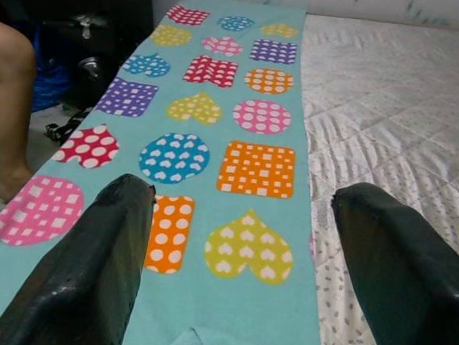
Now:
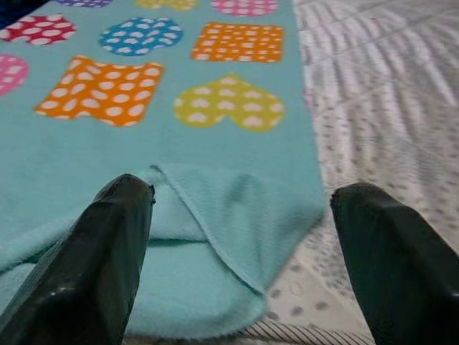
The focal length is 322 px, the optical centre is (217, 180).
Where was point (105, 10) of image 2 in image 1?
[141, 121]
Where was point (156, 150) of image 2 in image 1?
[192, 304]
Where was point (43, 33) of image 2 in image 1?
[92, 152]
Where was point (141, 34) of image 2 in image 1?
[173, 155]
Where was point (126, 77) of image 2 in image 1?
[164, 211]
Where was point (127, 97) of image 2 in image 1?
[166, 238]
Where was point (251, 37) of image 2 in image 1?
[267, 162]
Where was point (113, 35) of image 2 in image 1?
[150, 155]
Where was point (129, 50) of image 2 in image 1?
[164, 176]
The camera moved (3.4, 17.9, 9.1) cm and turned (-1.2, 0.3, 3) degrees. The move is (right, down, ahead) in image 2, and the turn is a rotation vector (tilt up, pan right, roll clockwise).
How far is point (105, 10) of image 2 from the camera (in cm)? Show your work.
Match in image 1: (141, 121)
Lens distortion: small
With the camera's turn undone = (141, 121) rotated by (1.2, -0.3, -3) degrees = (136, 118)
Disparity in y = 118 − 10 = 108 px
Pixels from centre = 118 − 180 = -62 px
Depth = (focal length × move down − pixels from centre × move ahead) ÷ disparity = (322 × 17.9 − (-62) × 9.1) ÷ 108 = (5763.8 − (-564.2)) ÷ 108 = 6328 ÷ 108 = 58.6 cm
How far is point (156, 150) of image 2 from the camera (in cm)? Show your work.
Match in image 1: (192, 304)
Lens distortion: small
With the camera's turn undone = (192, 304) rotated by (1.2, -0.3, -3) degrees = (197, 298)
Disparity in y = 298 − 150 = 148 px
Pixels from centre = 298 − 180 = 118 px
Depth = (focal length × move down − pixels from centre × move ahead) ÷ disparity = (322 × 17.9 − 118 × 9.1) ÷ 148 = (5763.8 − 1073.8) ÷ 148 = 4690 ÷ 148 = 31.7 cm
